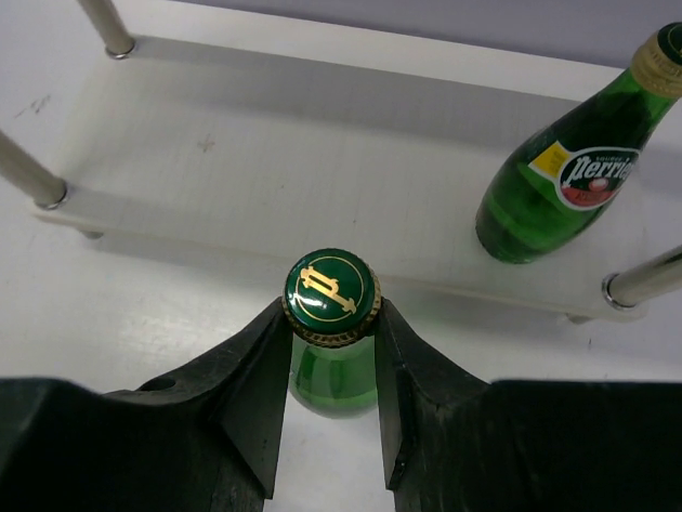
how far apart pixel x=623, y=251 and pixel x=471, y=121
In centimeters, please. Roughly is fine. 16
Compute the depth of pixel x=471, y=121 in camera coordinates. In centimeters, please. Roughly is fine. 37
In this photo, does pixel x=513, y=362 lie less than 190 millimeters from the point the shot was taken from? No
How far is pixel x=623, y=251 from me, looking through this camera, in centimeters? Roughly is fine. 33
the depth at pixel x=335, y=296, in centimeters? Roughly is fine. 13
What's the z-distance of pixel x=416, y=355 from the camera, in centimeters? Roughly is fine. 9
